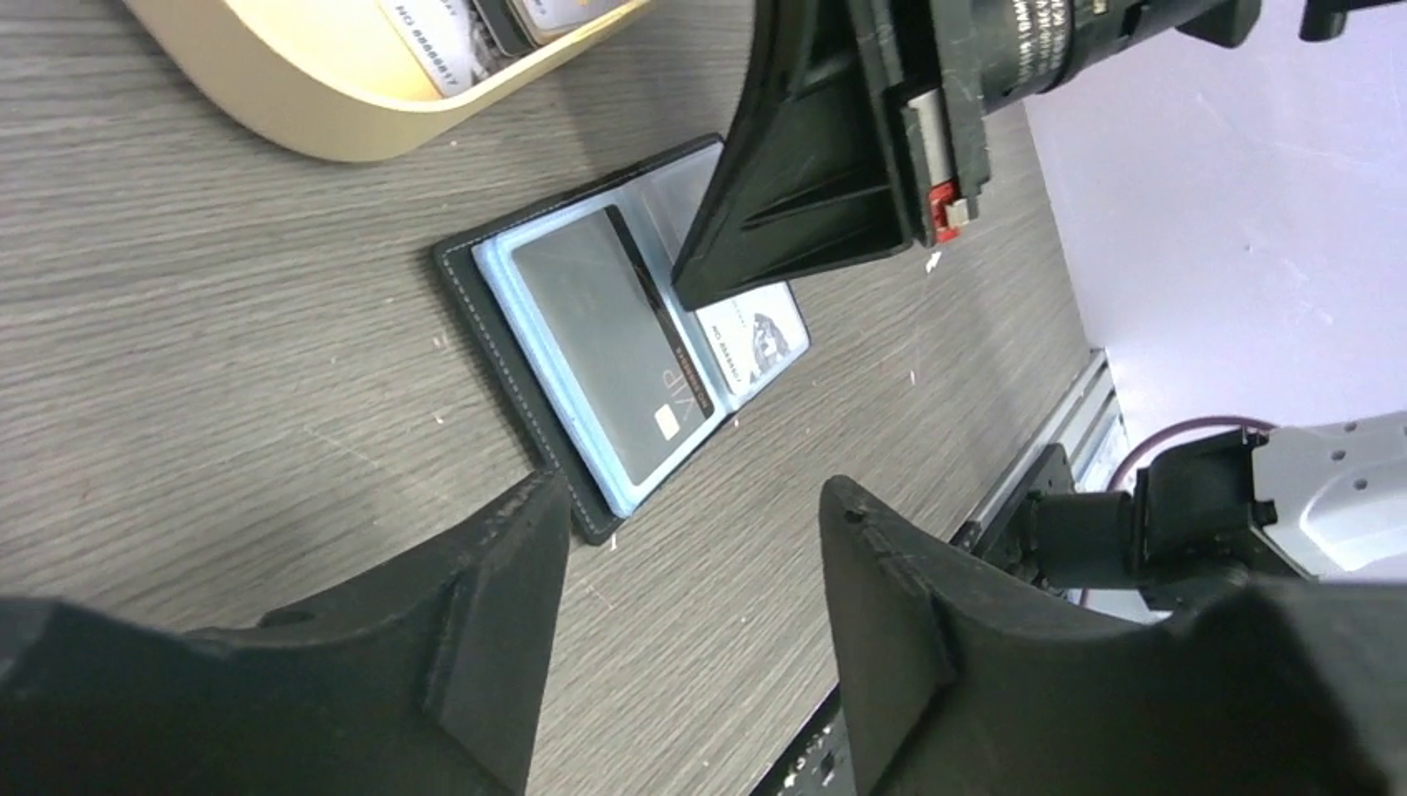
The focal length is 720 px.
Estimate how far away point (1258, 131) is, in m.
0.577
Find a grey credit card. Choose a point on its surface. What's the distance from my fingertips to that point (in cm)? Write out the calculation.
Where the fingertips would meet: pixel (691, 488), depth ≈ 14.9 cm
Grey credit card: pixel (583, 272), depth ≈ 23.3 cm
Forward = object depth - fingertip depth = 23.3 - 14.9 = 8.4 cm
Right of the fingertips ≈ -3.7 cm
Down from the fingertips ≈ -6.0 cm
Distance = √(forward² + right² + down²) = √(8.4² + (-3.7)² + (-6.0)²) = 11.0 cm
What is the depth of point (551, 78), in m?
0.250
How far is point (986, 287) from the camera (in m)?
0.510
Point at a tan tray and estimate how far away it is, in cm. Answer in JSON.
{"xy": [306, 67], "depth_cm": 14.5}
